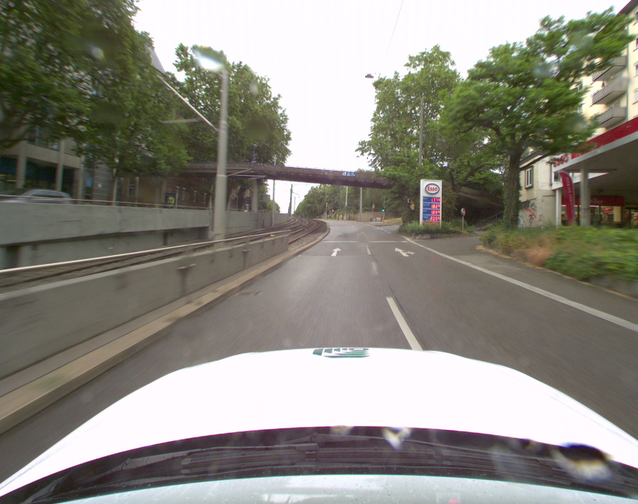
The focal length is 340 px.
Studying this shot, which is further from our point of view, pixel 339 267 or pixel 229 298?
pixel 339 267

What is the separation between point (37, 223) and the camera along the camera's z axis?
12.9 metres

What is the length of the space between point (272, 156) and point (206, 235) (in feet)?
113

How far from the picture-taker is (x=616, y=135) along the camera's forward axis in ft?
48.7

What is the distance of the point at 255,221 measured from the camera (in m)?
39.1

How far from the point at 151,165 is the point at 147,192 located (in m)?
20.9

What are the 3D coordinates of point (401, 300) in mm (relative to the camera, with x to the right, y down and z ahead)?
(1621, 916, 6761)

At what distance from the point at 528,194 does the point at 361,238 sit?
1733 cm

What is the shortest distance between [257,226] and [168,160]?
11705 millimetres

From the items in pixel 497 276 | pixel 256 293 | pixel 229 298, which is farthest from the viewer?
pixel 497 276

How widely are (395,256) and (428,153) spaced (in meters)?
28.0

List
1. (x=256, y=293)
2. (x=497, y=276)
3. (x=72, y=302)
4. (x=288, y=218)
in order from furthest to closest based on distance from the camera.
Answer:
(x=288, y=218) > (x=497, y=276) > (x=256, y=293) > (x=72, y=302)

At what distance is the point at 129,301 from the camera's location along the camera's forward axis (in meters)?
4.91

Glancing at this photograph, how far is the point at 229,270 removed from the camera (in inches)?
342

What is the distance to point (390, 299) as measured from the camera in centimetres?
660

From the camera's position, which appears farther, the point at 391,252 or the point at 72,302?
the point at 391,252

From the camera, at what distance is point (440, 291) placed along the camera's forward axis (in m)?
7.38

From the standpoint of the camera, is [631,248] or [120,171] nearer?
[631,248]

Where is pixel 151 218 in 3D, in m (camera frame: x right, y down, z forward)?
(-9.37, -1.90, 19.66)

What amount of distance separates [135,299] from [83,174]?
40.1 metres

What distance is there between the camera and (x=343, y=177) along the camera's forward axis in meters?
36.3

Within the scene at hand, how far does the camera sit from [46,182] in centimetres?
3630

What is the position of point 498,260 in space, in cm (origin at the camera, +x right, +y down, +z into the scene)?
(670, 31, 1251)
